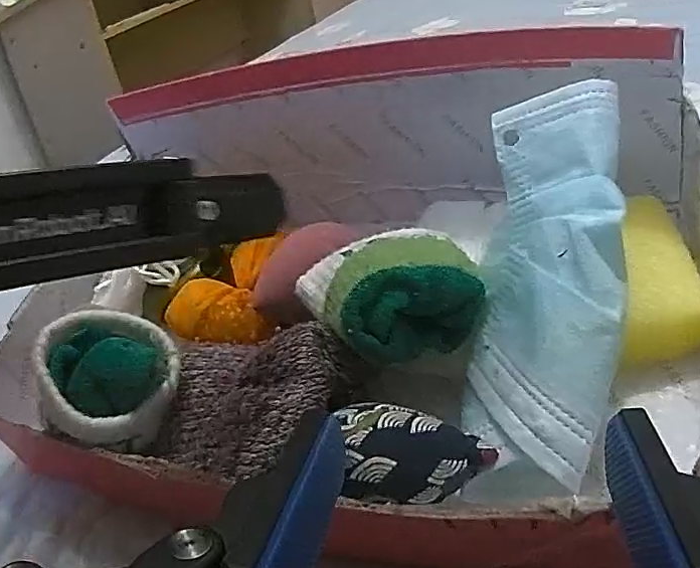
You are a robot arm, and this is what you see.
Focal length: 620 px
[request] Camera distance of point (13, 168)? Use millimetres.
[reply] 1445 mm
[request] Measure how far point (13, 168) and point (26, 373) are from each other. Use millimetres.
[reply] 1444 mm
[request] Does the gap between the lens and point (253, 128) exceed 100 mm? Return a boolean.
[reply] true
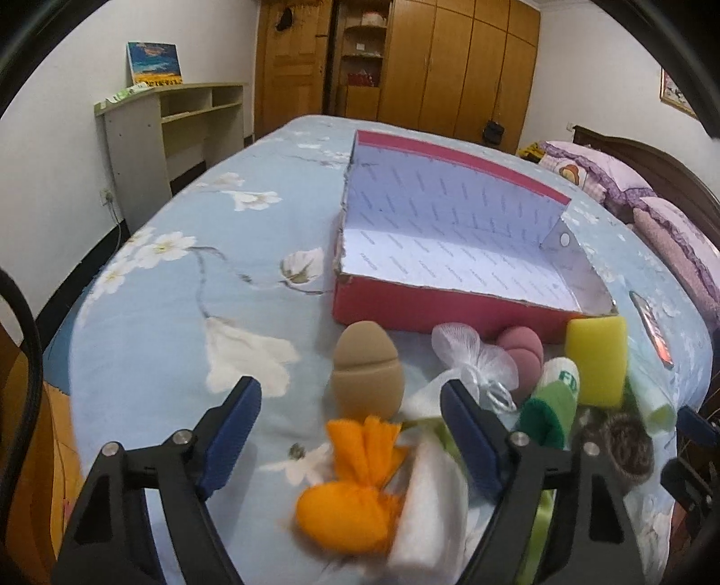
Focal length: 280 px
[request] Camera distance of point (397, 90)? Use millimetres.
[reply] 2049 mm
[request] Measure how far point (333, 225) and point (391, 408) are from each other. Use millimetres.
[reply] 197 mm
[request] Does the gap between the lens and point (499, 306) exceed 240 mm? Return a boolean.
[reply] false
